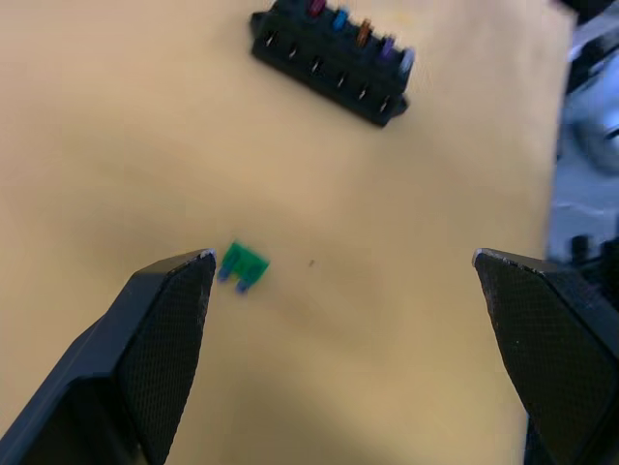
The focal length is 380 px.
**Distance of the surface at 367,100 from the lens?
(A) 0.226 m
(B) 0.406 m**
A

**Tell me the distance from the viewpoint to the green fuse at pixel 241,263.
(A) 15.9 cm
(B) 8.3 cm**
A

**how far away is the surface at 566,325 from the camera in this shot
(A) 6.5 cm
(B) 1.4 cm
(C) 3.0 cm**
A

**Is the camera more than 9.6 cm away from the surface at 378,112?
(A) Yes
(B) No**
A

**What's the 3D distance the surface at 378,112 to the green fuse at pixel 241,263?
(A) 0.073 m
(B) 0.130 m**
B

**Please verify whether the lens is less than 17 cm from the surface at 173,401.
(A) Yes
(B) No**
A

